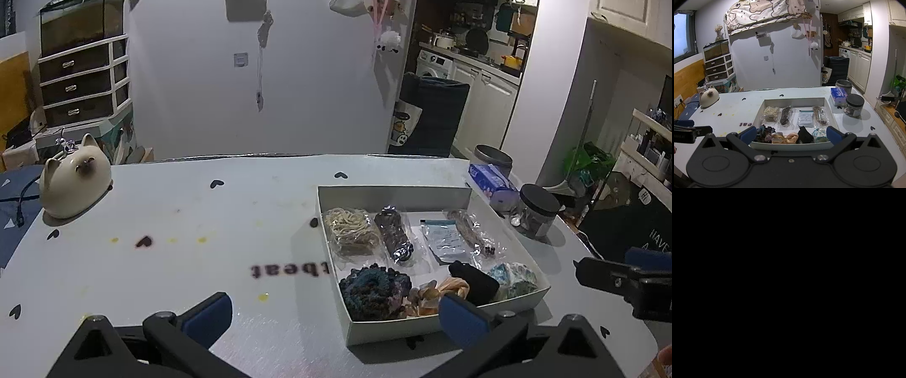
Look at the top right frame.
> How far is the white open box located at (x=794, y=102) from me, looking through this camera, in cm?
Looks like 56.1 centimeters.
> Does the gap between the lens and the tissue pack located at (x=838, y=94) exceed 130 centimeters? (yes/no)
no
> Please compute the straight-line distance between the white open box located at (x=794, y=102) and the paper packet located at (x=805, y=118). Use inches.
Roughly 4.4 inches in a straight line.
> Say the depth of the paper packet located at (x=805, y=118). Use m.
Around 0.492 meters.
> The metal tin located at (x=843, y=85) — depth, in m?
Its depth is about 0.614 meters.
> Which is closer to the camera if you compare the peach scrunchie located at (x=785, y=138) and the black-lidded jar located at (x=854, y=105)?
The nearer one is the peach scrunchie.
